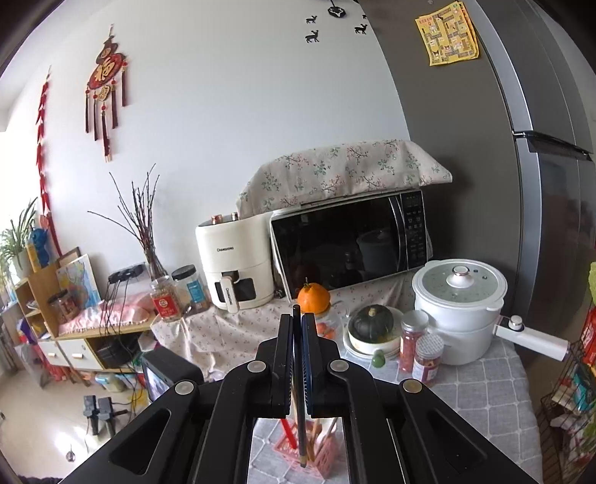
Operator: From the camera's point of view, is the spot at [200, 353] or the spot at [477, 384] farther away?
A. the spot at [477, 384]
B. the spot at [200, 353]
Robot: B
Operator: which one is more distant the spot at [272, 178] or the spot at [305, 265]
A. the spot at [305, 265]
B. the spot at [272, 178]
Robot: A
Operator: How much more distant than the spot at [305, 289] is the spot at [153, 197]?
A. 2.1in
B. 7.0in
C. 12.9in
D. 3.9in
Robot: C
Operator: Need depth of the spot at [257, 367] from the camera.
A. 11.3in
B. 2.8in
C. 5.6in
Robot: B
Operator: Compute the norm of the vector from the spot at [305, 265] to the spot at [200, 353].
A. 19.4in
B. 13.0in
C. 28.9in
Robot: A
